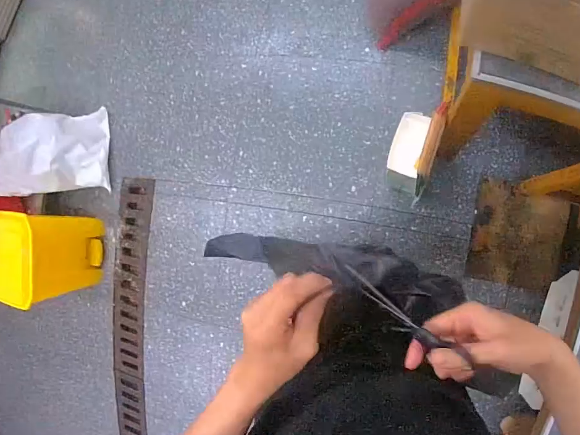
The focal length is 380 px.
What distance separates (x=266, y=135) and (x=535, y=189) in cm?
109.0

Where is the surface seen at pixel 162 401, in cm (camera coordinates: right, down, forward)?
(-66.1, 88.9, 166.1)

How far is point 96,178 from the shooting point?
1.683 m

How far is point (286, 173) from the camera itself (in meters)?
1.522

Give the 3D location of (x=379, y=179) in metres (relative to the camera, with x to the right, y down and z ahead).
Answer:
(0.336, -0.150, 1.420)

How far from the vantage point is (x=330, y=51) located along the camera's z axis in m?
1.465

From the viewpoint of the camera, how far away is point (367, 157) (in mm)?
1428

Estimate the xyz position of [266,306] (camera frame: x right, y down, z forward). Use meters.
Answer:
(-0.022, 0.078, 0.330)

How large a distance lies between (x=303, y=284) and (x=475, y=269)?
4.028ft

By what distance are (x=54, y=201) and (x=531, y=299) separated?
85.85 inches

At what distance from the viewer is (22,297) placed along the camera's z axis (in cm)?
124.6

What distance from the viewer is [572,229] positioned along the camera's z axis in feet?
3.817

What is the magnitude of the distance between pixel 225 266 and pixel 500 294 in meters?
1.147

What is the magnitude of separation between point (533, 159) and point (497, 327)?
125.0 centimetres

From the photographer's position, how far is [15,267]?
1215 millimetres

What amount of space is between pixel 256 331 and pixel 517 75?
0.613 meters

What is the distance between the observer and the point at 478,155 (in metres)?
1.331

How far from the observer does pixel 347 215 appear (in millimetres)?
1466
